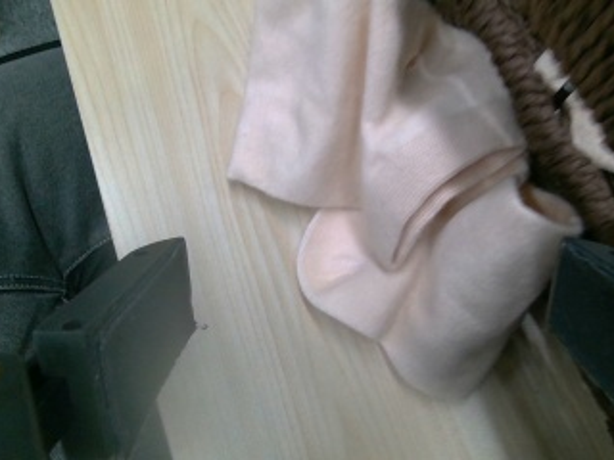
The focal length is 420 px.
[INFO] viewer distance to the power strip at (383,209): power strip not visible
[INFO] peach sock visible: yes
